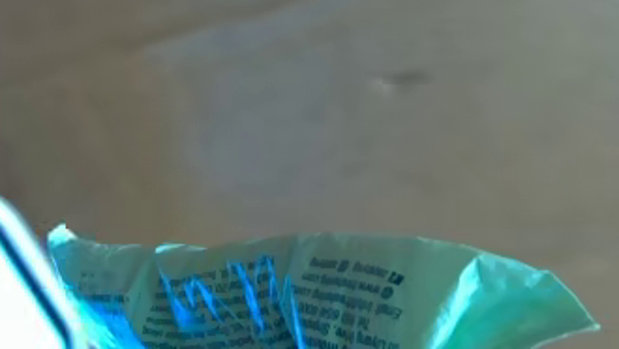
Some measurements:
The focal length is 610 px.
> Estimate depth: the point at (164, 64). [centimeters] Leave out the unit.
25.6
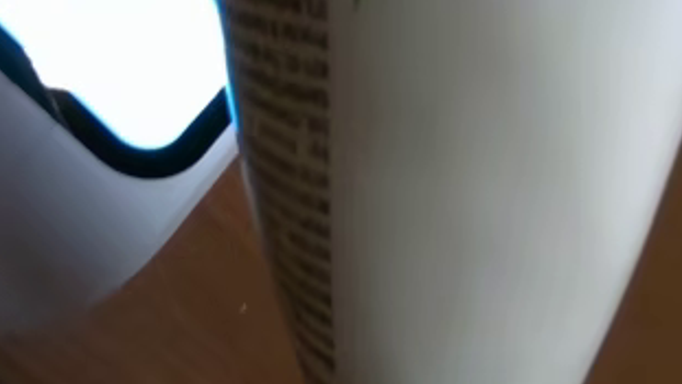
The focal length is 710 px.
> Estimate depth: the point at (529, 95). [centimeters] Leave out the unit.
5.0
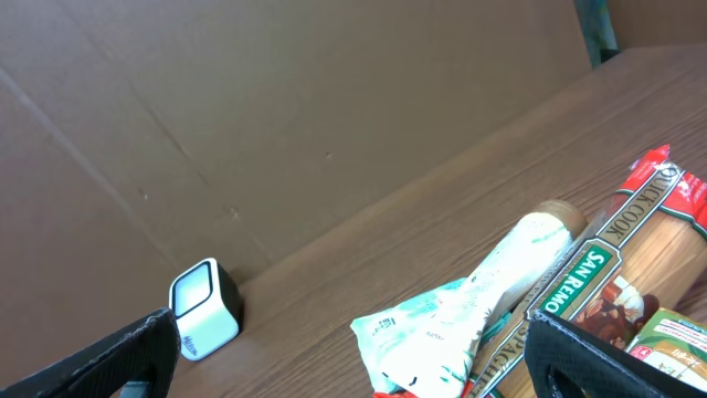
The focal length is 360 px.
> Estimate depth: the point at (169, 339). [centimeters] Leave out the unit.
9.1
